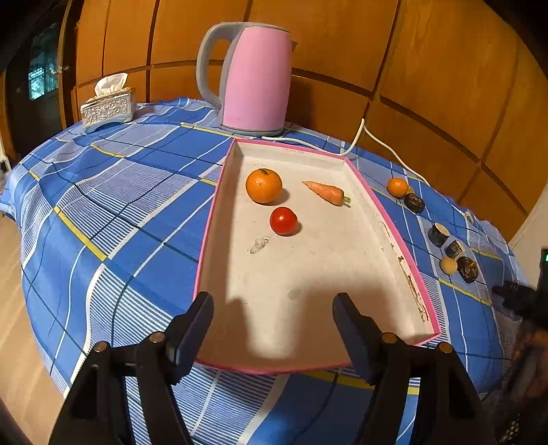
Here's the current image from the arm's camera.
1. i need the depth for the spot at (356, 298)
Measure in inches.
7
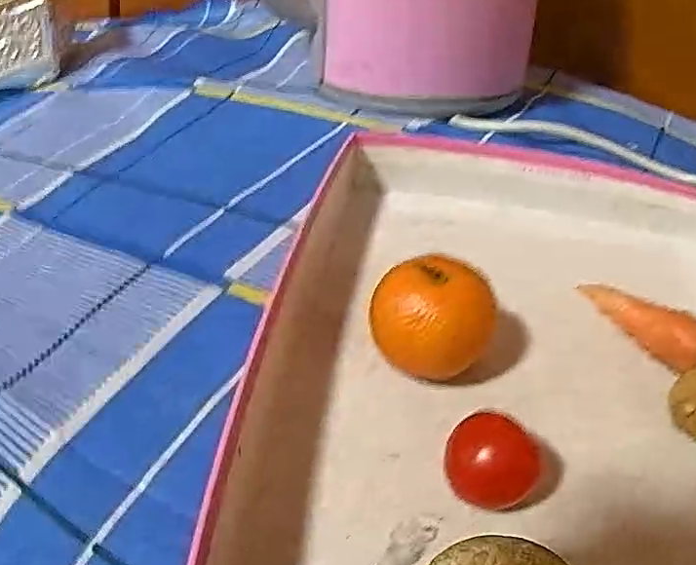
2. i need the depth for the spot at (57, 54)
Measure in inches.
21
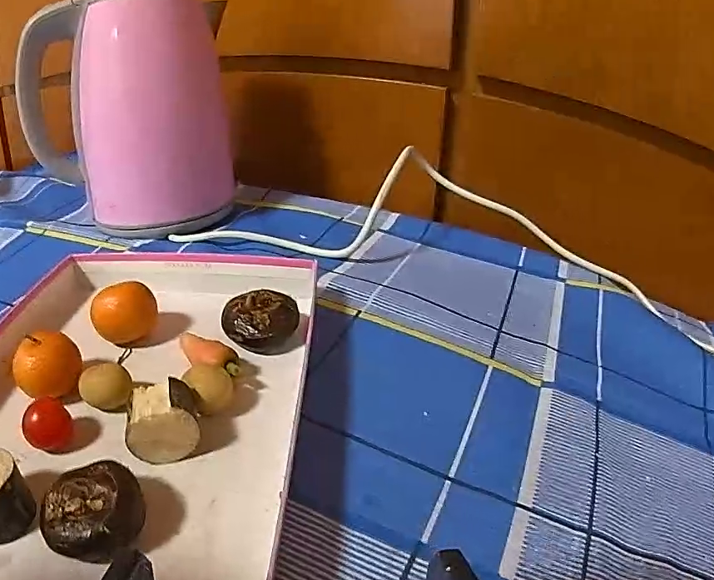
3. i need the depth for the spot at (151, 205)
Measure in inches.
17
